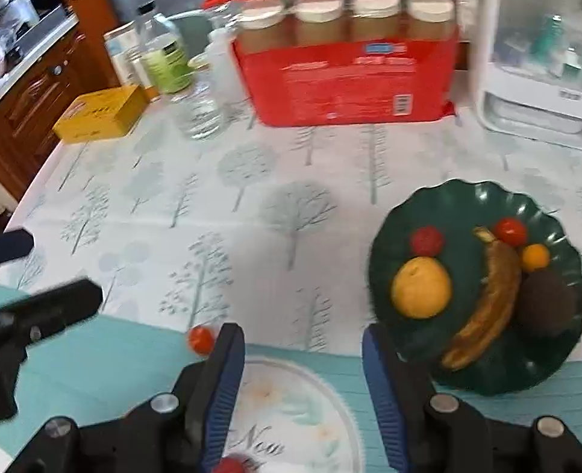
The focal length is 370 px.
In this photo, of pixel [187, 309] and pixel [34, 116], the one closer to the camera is pixel [187, 309].
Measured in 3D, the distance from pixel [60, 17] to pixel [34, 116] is 53.8 cm.
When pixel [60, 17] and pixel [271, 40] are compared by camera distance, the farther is pixel [60, 17].
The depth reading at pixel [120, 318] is 39.5 cm.
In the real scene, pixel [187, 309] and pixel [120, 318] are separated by 9.0 cm, point to point.
